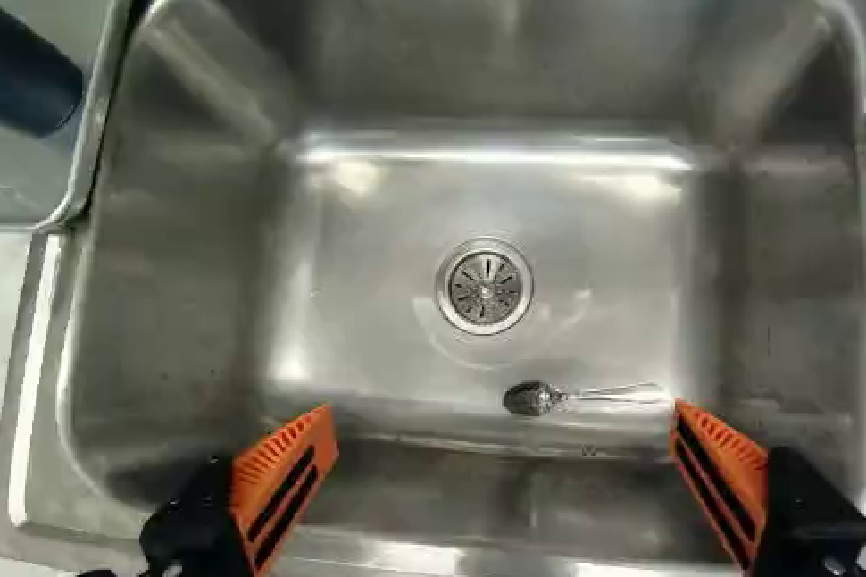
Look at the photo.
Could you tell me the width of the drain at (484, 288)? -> Roughly 0.106 m
